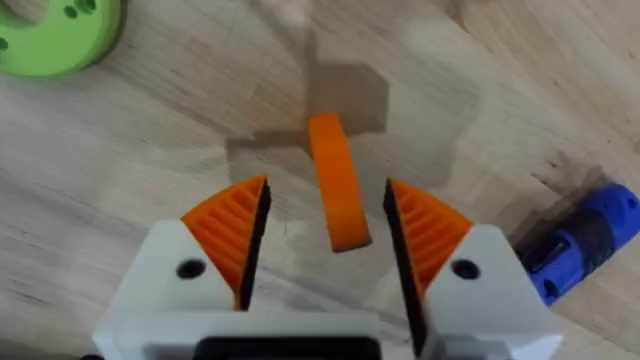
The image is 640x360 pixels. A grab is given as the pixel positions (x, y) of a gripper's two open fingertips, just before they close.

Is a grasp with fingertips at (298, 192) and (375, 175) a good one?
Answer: Yes

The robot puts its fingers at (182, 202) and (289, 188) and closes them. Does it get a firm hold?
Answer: No

